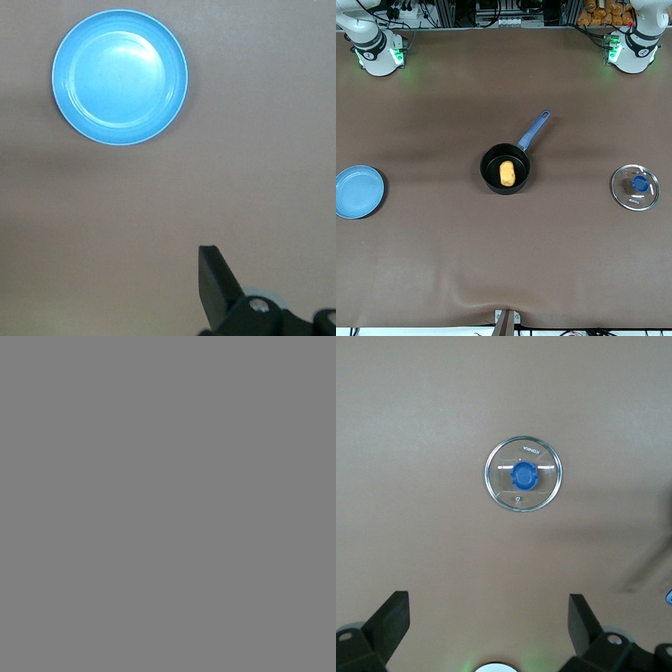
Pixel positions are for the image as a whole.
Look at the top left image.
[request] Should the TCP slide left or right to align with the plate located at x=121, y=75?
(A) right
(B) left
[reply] (A) right
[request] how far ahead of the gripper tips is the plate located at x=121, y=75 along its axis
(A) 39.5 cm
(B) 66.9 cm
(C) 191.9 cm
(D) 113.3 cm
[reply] (A) 39.5 cm
